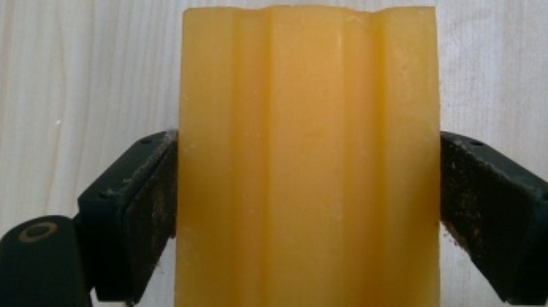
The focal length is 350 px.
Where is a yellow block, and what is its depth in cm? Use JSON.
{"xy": [309, 171], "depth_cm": 7.6}
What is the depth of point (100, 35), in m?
0.188
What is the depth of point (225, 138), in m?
0.078
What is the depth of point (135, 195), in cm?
6.9
